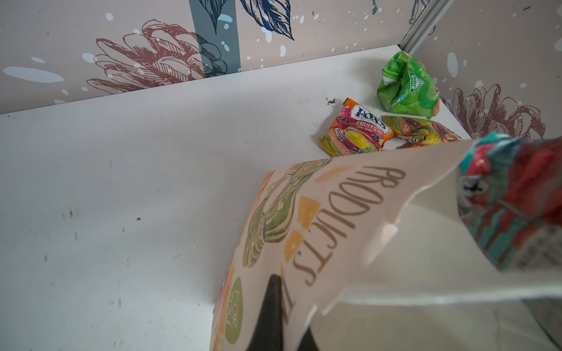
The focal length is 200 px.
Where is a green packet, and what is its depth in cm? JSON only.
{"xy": [407, 91], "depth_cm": 42.0}
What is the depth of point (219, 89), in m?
0.451
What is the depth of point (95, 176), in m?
0.338
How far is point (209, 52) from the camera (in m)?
0.433
